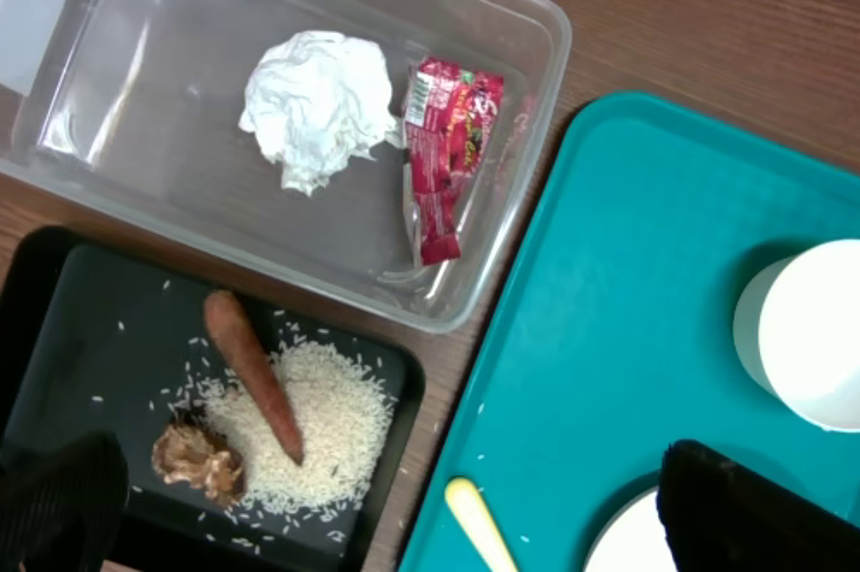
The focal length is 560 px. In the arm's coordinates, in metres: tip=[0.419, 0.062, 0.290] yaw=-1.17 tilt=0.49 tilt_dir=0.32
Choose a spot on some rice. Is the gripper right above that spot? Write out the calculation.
Rice: at (336, 398)
Going straight down, the gripper lands at: (376, 325)
Offset right in the picture ≈ -0.026 m
Offset up in the picture ≈ -0.050 m
Picture right, in the arm's axes = (cos(yaw), sin(yaw)) = (cos(-1.17), sin(-1.17)) = (0.390, -0.921)
Picture up, in the arm's axes = (-sin(yaw), cos(yaw)) = (0.921, 0.390)
Move = offset right · picture right + offset up · picture up = -0.026 · (0.390, -0.921) + (-0.050) · (0.921, 0.390) = (-0.056, 0.004) m
Goal = tip + move = (0.419, 0.062) + (-0.056, 0.004) = (0.363, 0.066) m
Distance to move = √((-0.056)² + 0.004²) = 0.056 m
Lined up (within 0.02 m)? 0.056 ≥ 0.02, so no
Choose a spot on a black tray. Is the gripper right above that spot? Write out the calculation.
Black tray: at (92, 329)
Going straight down, the gripper lands at: (376, 325)
Offset right in the picture ≈ -0.196 m
Offset up in the picture ≈ -0.005 m
Picture right, in the arm's axes = (cos(yaw), sin(yaw)) = (cos(-1.17), sin(-1.17)) = (0.390, -0.921)
Picture up, in the arm's axes = (-sin(yaw), cos(yaw)) = (0.921, 0.390)
Move = offset right · picture right + offset up · picture up = -0.196 · (0.390, -0.921) + (-0.005) · (0.921, 0.390) = (-0.081, 0.179) m
Goal = tip + move = (0.419, 0.062) + (-0.081, 0.179) = (0.338, 0.241) m
Distance to move = √((-0.081)² + 0.179²) = 0.196 m
Lined up (within 0.02 m)? 0.196 ≥ 0.02, so no
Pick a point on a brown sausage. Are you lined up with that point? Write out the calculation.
Brown sausage: at (233, 338)
Going straight down, the gripper lands at: (376, 325)
Offset right in the picture ≈ -0.092 m
Offset up in the picture ≈ -0.007 m
Picture right, in the arm's axes = (cos(yaw), sin(yaw)) = (cos(-1.17), sin(-1.17)) = (0.390, -0.921)
Picture up, in the arm's axes = (-sin(yaw), cos(yaw)) = (0.921, 0.390)
Move = offset right · picture right + offset up · picture up = -0.092 · (0.390, -0.921) + (-0.007) · (0.921, 0.390) = (-0.042, 0.082) m
Goal = tip + move = (0.419, 0.062) + (-0.042, 0.082) = (0.377, 0.144) m
Distance to move = √((-0.042)² + 0.082²) = 0.092 m
Lined up (within 0.02 m)? 0.092 ≥ 0.02, so no
